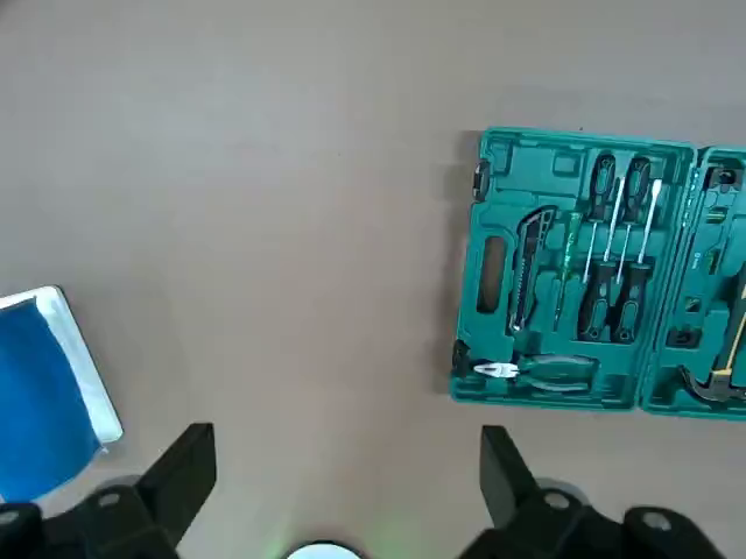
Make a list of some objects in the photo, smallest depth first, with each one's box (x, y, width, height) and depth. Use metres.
- black handled screwdriver: [615, 157, 35, 127]; 0.539 m
- black handled screwdriver: [583, 154, 32, 130]; 0.542 m
- blue cloth: [0, 299, 100, 203]; 0.551 m
- green voltage tester pen: [554, 212, 29, 119]; 0.555 m
- black utility knife: [508, 206, 49, 126]; 0.561 m
- green plastic tool case: [450, 128, 296, 291]; 0.568 m
- black handled screwdriver: [611, 179, 51, 165]; 0.578 m
- black handled screwdriver: [578, 177, 47, 164]; 0.578 m
- claw hammer: [680, 264, 66, 138]; 0.607 m
- green handled pliers: [473, 354, 125, 38]; 0.610 m

